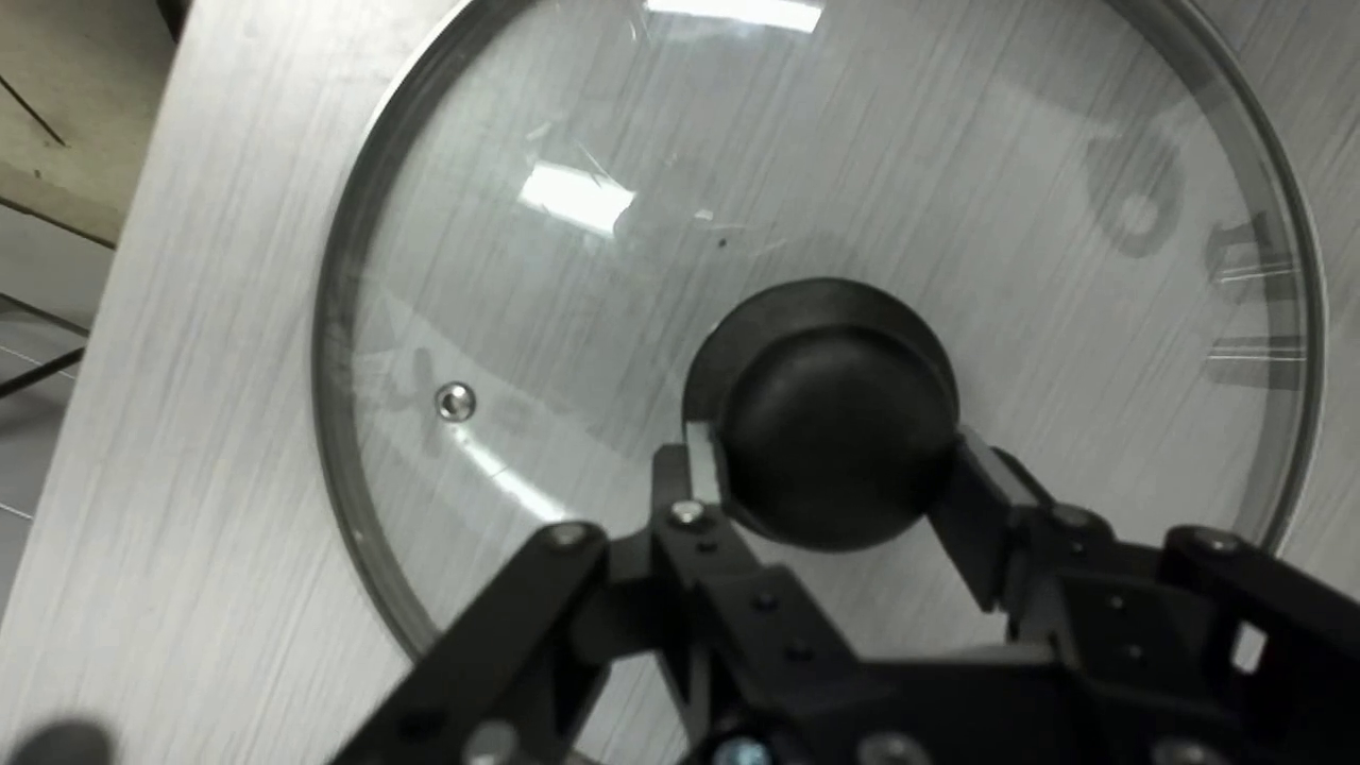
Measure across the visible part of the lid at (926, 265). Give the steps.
True size: about 25.5 cm
Edges: (317, 341), (1307, 219)
Size in pixels = sqrt((1307 - 317)^2 + (341 - 219)^2) = 997 px
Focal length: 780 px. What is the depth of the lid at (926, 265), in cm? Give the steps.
Depth = focal length * true size / size in pixels = 780 * 25.5 / 997 = 19.9 cm
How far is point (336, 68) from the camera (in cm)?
19.8
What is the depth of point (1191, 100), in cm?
19.2
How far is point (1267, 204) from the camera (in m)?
0.196
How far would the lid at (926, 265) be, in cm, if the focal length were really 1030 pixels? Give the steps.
Depth = focal length * true size / size in pixels = 1030 * 25.5 / 997 = 26.3 cm
